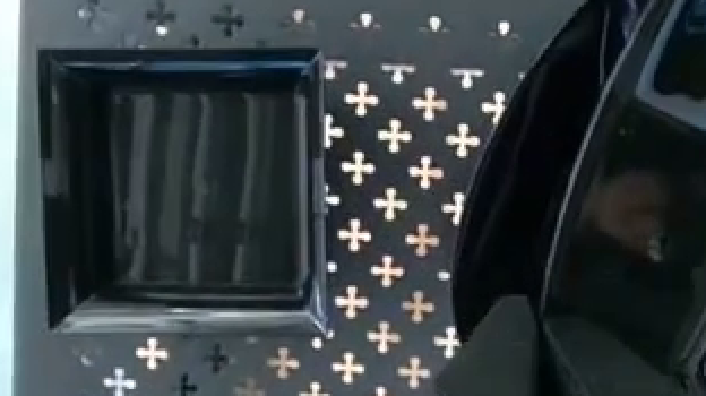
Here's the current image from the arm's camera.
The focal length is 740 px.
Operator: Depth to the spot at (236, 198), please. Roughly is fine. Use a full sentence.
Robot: The spot at (236, 198) lies at roughly 177 millimeters from the camera.
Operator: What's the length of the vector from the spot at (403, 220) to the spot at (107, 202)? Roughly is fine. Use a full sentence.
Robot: The vector from the spot at (403, 220) to the spot at (107, 202) has a length of 68 millimeters.
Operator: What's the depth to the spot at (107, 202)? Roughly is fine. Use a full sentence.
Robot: The spot at (107, 202) appears at a camera distance of 180 millimeters.
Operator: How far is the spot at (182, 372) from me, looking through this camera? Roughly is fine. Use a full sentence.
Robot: Looking through the camera, the spot at (182, 372) is about 186 millimeters away.
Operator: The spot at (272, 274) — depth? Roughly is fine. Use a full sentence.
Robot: The camera is separated from the spot at (272, 274) by 178 millimeters.
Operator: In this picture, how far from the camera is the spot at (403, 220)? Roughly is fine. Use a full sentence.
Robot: The distance between the lens and the spot at (403, 220) is 174 millimeters.
